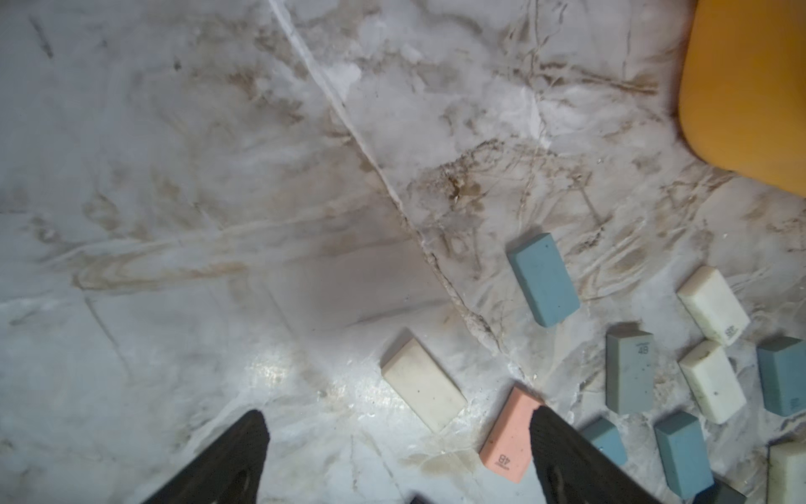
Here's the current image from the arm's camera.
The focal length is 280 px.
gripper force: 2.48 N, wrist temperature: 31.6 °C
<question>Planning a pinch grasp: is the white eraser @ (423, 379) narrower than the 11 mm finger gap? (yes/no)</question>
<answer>no</answer>
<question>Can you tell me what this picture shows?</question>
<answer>Small white, blue, grey and pink blocks are scattered on a marble-patterned surface, with a yellow-orange object in the top right corner and two dark gripper fingers at the bottom.</answer>
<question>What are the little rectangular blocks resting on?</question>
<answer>A marble-patterned surface</answer>
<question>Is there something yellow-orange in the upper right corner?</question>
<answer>Yes, there is.</answer>
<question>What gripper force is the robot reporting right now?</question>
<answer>2.48 N</answer>
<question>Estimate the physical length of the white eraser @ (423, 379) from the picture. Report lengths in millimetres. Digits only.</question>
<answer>50</answer>
